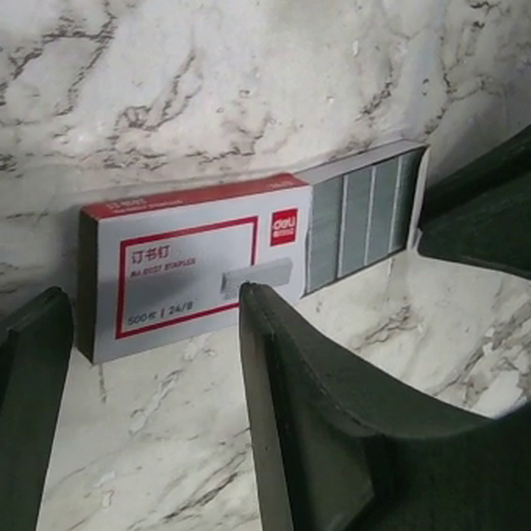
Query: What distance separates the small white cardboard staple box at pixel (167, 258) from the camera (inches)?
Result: 6.0 inches, roughly.
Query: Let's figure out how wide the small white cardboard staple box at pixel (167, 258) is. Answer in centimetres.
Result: My estimate is 4.0 centimetres.
